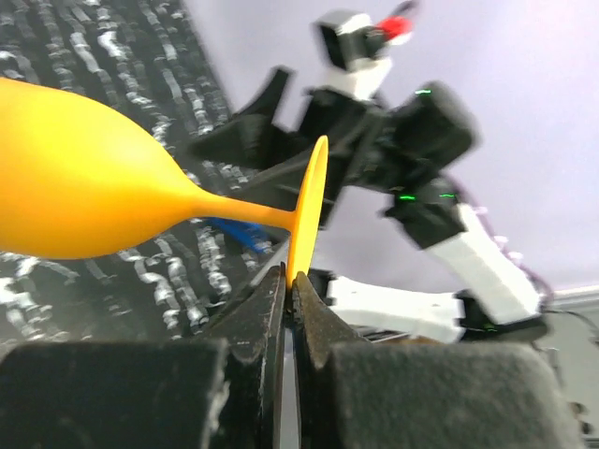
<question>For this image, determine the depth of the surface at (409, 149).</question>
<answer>That's 0.34 m.</answer>
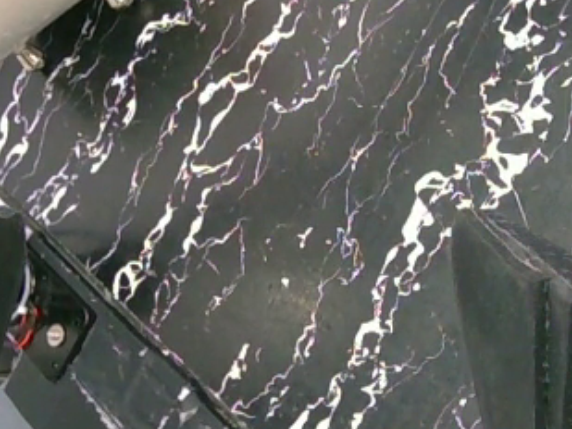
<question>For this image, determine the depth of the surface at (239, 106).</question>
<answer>That's 0.58 m.</answer>
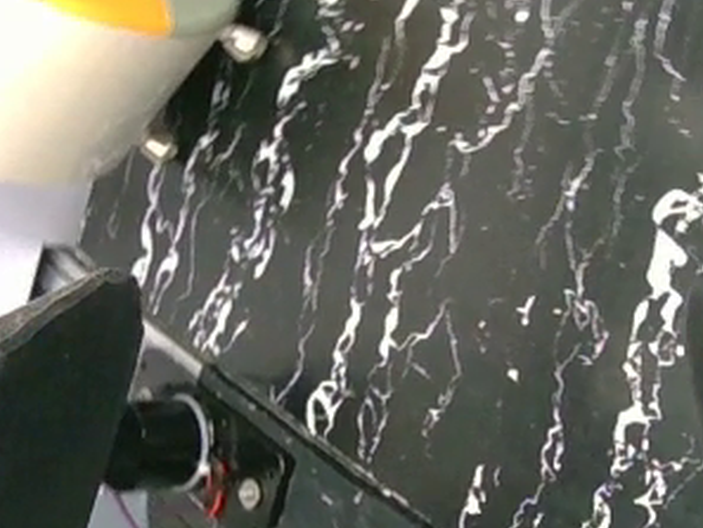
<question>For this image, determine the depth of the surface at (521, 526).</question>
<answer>That's 0.48 m.</answer>
